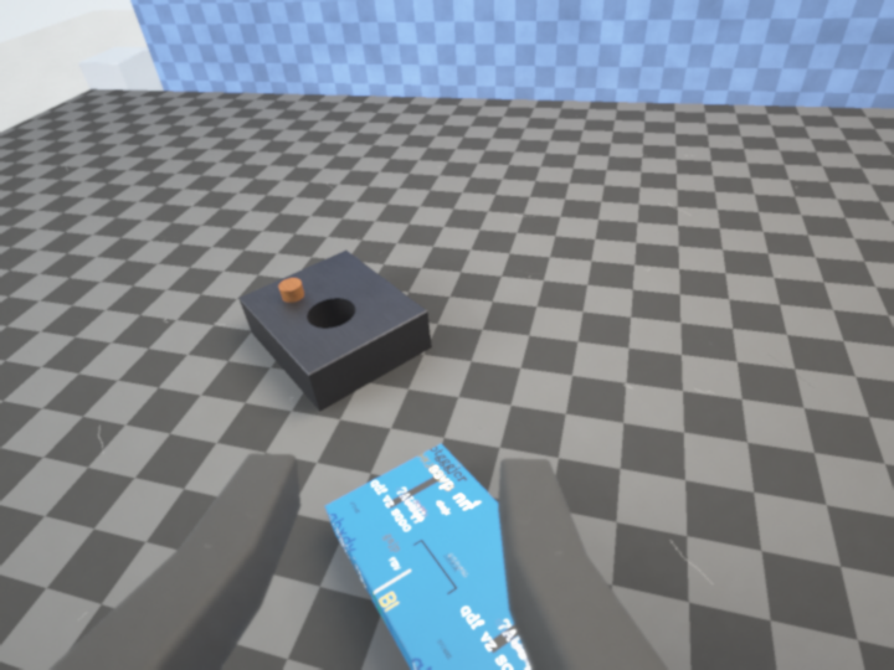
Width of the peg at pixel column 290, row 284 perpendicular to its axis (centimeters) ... 1.2
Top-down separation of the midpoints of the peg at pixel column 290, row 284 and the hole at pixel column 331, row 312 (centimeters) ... 2.9
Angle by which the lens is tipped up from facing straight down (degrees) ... 49
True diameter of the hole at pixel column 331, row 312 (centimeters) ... 2.5
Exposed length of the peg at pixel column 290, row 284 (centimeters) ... 0.7
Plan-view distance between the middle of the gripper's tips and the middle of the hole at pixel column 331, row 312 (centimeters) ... 17.3
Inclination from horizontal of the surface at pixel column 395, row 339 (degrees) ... 90
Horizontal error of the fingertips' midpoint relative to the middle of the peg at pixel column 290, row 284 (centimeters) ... 19.7
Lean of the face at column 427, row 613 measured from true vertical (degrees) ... 80
